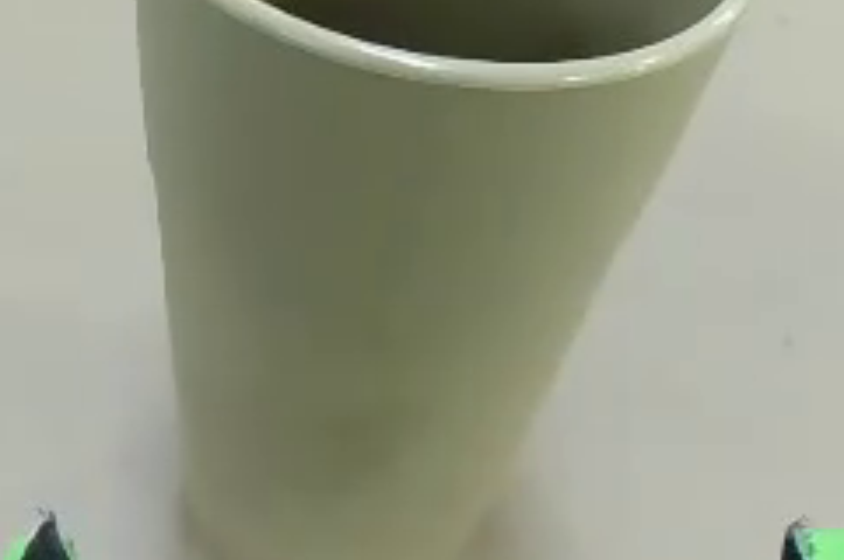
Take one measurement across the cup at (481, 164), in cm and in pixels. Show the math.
Physical span ≈ 7.5 cm
Opposite edges: (155, 188), (675, 150)
Span in the image = √((675 - 155)² + (188 - 150)²) = 521 px
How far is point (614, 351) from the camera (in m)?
0.316
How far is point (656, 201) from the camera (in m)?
0.356
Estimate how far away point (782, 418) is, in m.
0.308
